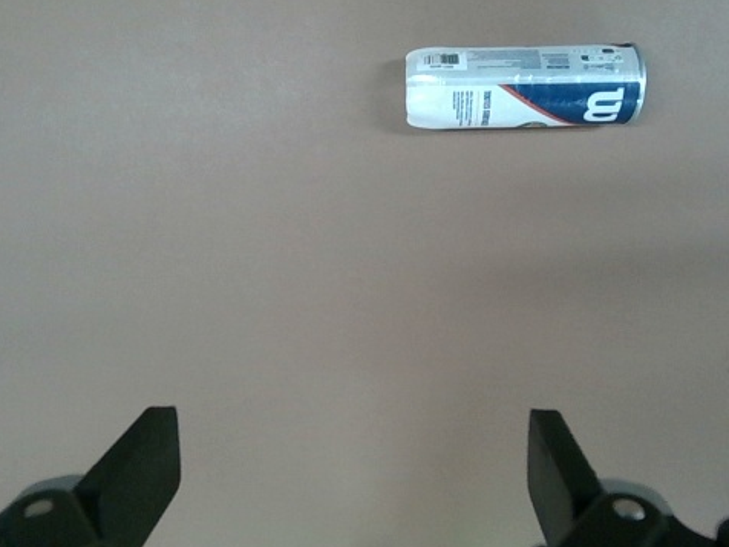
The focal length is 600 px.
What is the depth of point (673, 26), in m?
0.582
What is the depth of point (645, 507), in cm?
10.4
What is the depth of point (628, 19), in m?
0.582
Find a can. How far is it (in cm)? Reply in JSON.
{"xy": [581, 83], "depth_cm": 51.7}
